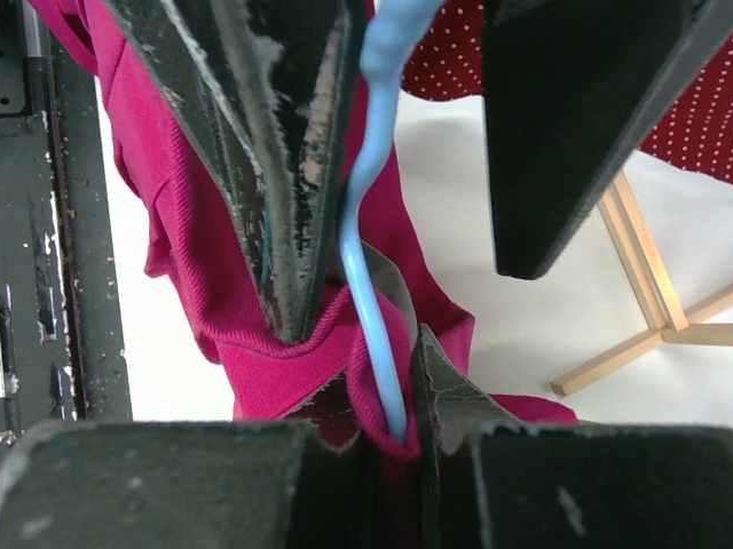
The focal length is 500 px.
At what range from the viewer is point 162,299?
437 mm

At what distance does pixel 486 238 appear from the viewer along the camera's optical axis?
48.8 centimetres

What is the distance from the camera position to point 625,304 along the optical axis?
0.505 meters

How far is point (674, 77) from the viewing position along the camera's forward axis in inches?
3.06

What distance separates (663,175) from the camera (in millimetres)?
526

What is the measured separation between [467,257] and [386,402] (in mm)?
409

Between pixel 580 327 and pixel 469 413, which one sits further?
pixel 580 327

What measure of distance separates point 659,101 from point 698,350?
21.44 inches

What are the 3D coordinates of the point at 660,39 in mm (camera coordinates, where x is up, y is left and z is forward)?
(37, -46, 74)

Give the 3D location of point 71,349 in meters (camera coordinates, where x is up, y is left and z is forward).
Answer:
(-0.061, 0.240, 0.422)

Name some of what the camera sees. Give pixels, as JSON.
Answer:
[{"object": "hanger wire", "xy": [354, 259]}, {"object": "fabric", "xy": [184, 262]}]

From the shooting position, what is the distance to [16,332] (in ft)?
1.360

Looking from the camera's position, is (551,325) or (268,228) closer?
(268,228)

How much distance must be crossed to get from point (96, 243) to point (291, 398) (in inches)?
15.39

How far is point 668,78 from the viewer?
0.253ft

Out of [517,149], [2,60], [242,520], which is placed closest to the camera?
[242,520]

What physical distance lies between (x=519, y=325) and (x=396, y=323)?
1.336 feet

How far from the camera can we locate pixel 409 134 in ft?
1.595
